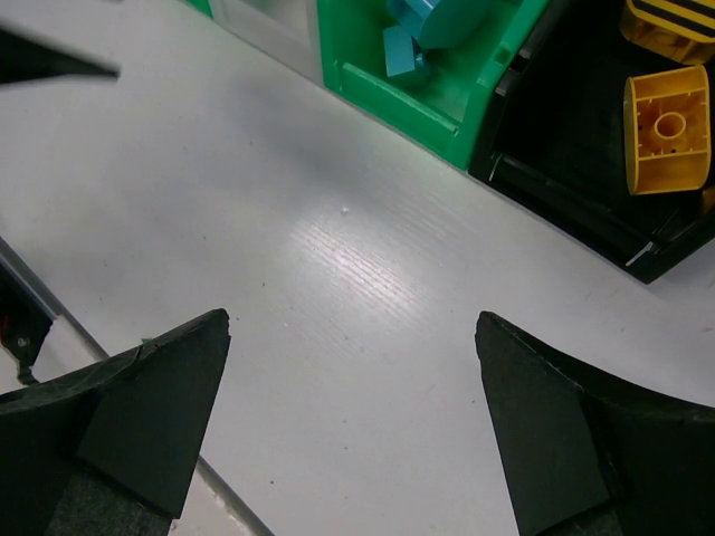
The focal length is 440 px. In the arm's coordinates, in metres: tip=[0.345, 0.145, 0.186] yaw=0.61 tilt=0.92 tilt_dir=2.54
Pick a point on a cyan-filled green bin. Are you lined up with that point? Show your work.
Cyan-filled green bin: at (402, 95)
Spot straight below the gripper: (465, 285)
Error right in the image ≈ -0.030 m
Error up in the image ≈ 0.120 m
Image right, in the arm's axes = (cos(yaw), sin(yaw)) = (cos(0.61), sin(0.61)) = (0.820, 0.573)
Image up, in the arm's axes = (-sin(yaw), cos(yaw)) = (-0.573, 0.820)
Move = error right * image right + error up * image up = -0.030 * (0.820, 0.573) + 0.120 * (-0.573, 0.820) = (-0.093, 0.081) m
Target = tip + move = (0.345, 0.145) + (-0.093, 0.081) = (0.252, 0.226) m
Length of the move = sqrt((-0.093)^2 + 0.081^2) = 0.123 m
Lined up (within 0.02 m)? 0.123 >= 0.02, so no
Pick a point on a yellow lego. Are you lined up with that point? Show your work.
Yellow lego: at (667, 128)
Spot straight below the gripper: (465, 285)
Error right in the image ≈ 0.112 m
Error up in the image ≈ 0.087 m
Image right, in the arm's axes = (cos(yaw), sin(yaw)) = (cos(0.61), sin(0.61)) = (0.820, 0.573)
Image up, in the arm's axes = (-sin(yaw), cos(yaw)) = (-0.573, 0.820)
Move = error right * image right + error up * image up = 0.112 * (0.820, 0.573) + 0.087 * (-0.573, 0.820) = (0.042, 0.136) m
Target = tip + move = (0.345, 0.145) + (0.042, 0.136) = (0.387, 0.281) m
Length of the move = sqrt(0.042^2 + 0.136^2) = 0.142 m
Lined up (within 0.02 m)? 0.142 >= 0.02, so no
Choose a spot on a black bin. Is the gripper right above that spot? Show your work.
Black bin: at (559, 168)
Spot straight below the gripper: (465, 285)
Error right in the image ≈ 0.060 m
Error up in the image ≈ 0.077 m
Image right, in the arm's axes = (cos(yaw), sin(yaw)) = (cos(0.61), sin(0.61)) = (0.820, 0.573)
Image up, in the arm's axes = (-sin(yaw), cos(yaw)) = (-0.573, 0.820)
Move = error right * image right + error up * image up = 0.060 * (0.820, 0.573) + 0.077 * (-0.573, 0.820) = (0.005, 0.098) m
Target = tip + move = (0.345, 0.145) + (0.005, 0.098) = (0.350, 0.243) m
Length of the move = sqrt(0.005^2 + 0.098^2) = 0.098 m
Lined up (within 0.02 m)? 0.098 >= 0.02, so no
